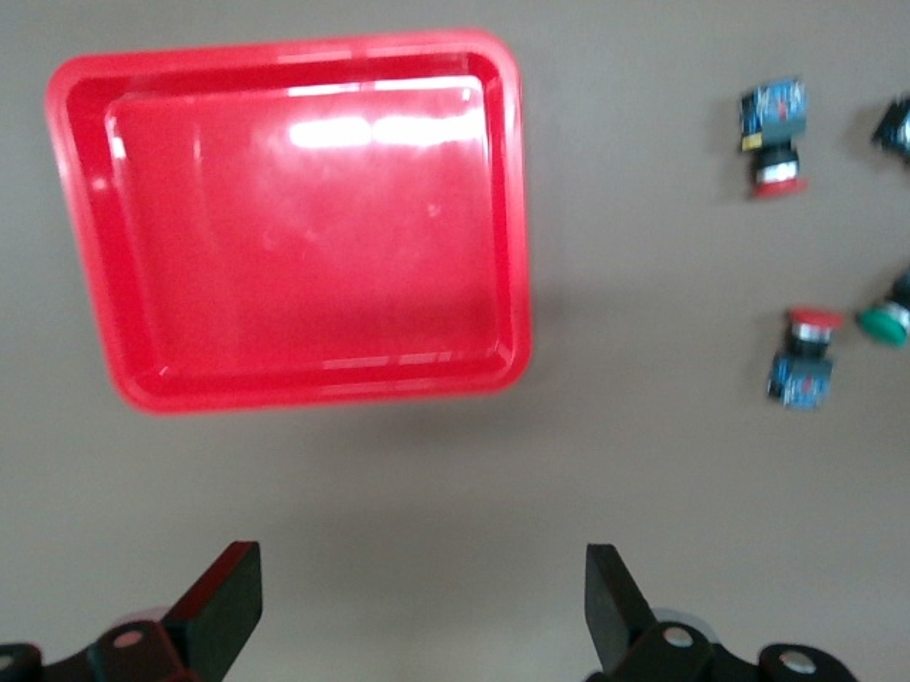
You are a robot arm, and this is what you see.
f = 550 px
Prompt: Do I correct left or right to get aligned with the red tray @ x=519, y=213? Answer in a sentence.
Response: From the hand's current position, the red tray @ x=519, y=213 is to the right.

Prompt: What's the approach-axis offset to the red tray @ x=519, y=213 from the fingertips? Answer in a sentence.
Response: Ignoring sideways offset, the red tray @ x=519, y=213 is ahead of the fingertips along the gripper's pointing direction by 25.8 cm.

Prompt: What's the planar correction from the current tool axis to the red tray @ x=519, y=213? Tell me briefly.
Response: Shift 5.5 cm to the right and 13.9 cm up.

